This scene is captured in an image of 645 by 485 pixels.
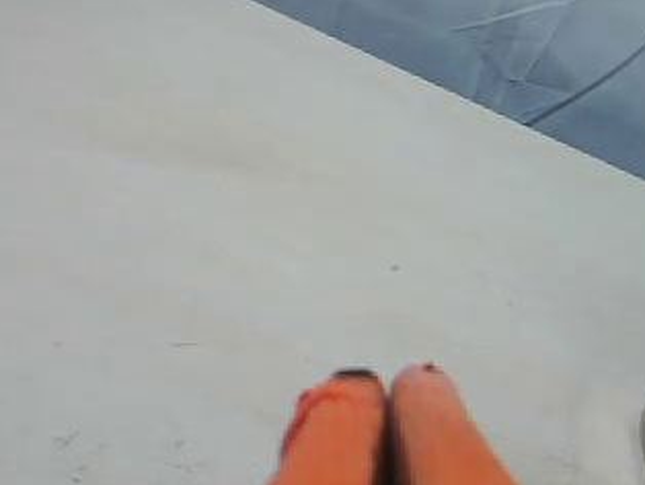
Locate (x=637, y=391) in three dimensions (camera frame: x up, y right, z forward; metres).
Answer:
(-0.072, 0.153, 0.491)

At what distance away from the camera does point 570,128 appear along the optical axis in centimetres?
77.0

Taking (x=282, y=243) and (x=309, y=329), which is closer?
(x=309, y=329)

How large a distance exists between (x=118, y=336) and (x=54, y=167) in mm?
102

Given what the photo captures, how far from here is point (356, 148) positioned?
0.57 metres

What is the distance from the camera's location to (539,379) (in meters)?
0.47

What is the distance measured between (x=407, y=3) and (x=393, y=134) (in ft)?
0.57

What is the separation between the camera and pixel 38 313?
14.68 inches

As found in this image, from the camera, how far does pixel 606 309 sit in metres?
0.54

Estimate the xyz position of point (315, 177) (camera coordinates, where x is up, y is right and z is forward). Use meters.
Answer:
(0.034, -0.004, 0.523)

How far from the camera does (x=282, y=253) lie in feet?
1.51

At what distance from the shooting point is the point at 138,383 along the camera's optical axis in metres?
0.37

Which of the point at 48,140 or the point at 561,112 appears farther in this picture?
the point at 561,112

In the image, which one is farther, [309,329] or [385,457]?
[309,329]

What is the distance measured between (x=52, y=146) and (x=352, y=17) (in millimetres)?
343

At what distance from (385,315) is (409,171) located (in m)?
0.14

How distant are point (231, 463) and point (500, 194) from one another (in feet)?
0.97

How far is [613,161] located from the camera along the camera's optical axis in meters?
0.78

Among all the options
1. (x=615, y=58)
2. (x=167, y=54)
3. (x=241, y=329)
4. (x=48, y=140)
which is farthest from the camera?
(x=615, y=58)

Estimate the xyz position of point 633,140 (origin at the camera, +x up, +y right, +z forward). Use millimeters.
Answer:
(78, 240, 768)

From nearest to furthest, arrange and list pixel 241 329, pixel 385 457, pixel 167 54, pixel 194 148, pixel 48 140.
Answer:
1. pixel 385 457
2. pixel 241 329
3. pixel 48 140
4. pixel 194 148
5. pixel 167 54

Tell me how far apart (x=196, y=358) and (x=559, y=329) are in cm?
20.4

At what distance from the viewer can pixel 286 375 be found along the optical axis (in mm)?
400
